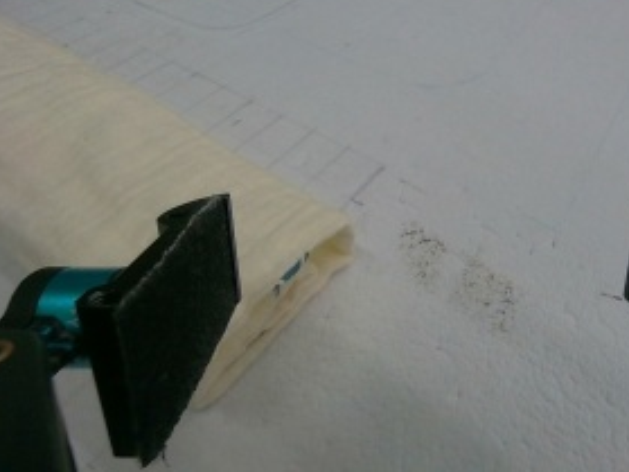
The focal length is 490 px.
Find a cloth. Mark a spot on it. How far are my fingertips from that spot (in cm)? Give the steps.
Where the fingertips would meet: pixel (419, 229), depth ≈ 11.2 cm
Cloth: pixel (59, 154), depth ≈ 18.0 cm
Ahead = object depth - fingertip depth = 18.0 - 11.2 = 6.8 cm
Right of the fingertips ≈ -12.8 cm
Down from the fingertips ≈ -2.3 cm
Total distance = √(ahead² + right² + down²) = √(6.8² + (-12.8)² + (-2.3)²) = 14.7 cm
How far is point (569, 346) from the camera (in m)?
0.159
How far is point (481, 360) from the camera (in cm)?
15.5
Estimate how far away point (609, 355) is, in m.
0.158
